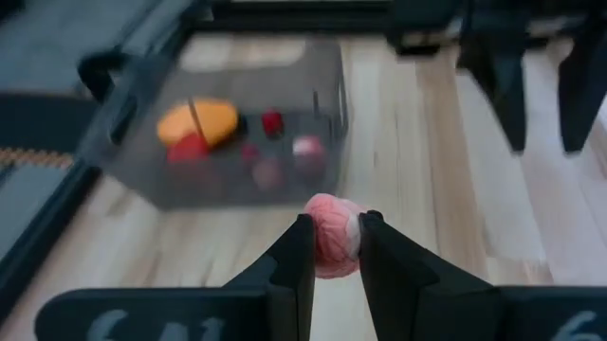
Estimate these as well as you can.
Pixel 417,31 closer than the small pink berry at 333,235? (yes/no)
no
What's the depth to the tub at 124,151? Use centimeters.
22.2cm
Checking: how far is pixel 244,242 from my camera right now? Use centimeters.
25.3cm
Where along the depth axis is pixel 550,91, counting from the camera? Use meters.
0.323m
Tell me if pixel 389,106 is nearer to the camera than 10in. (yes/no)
no
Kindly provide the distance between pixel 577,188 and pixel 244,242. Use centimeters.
28.3cm
